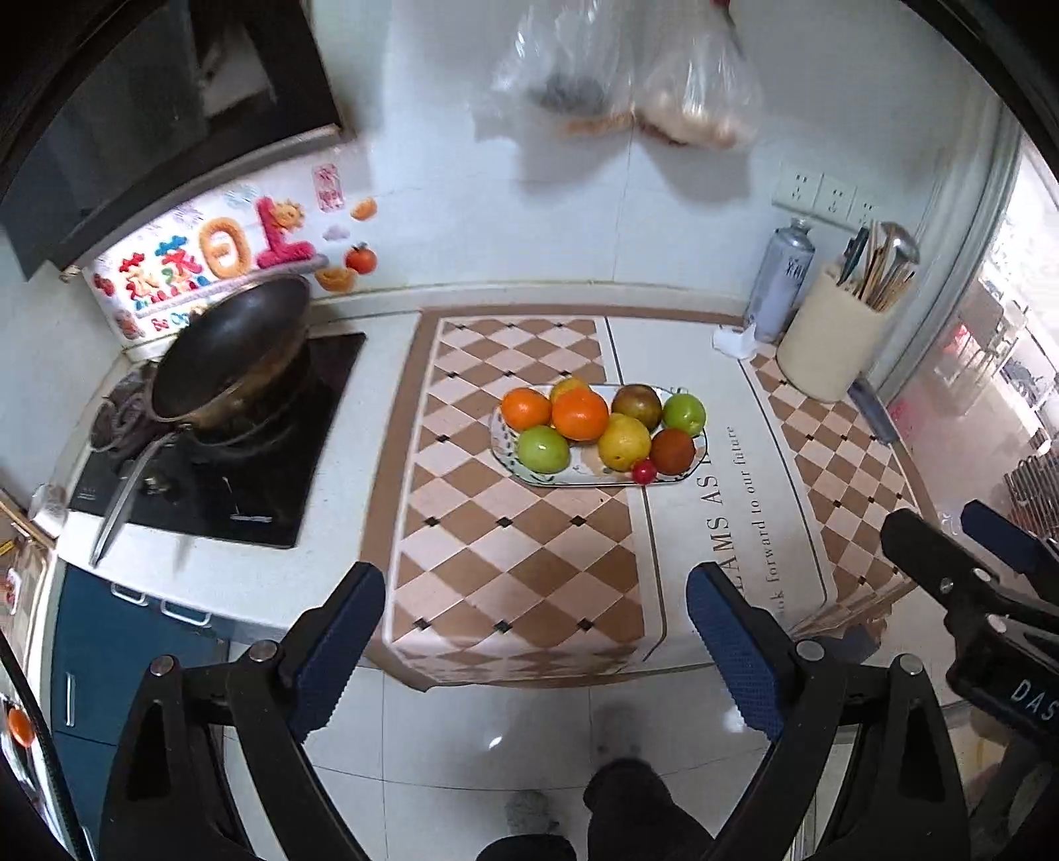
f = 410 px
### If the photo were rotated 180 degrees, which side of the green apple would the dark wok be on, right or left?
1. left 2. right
2.

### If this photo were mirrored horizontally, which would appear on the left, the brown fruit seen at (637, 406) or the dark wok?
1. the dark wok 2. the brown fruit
2.

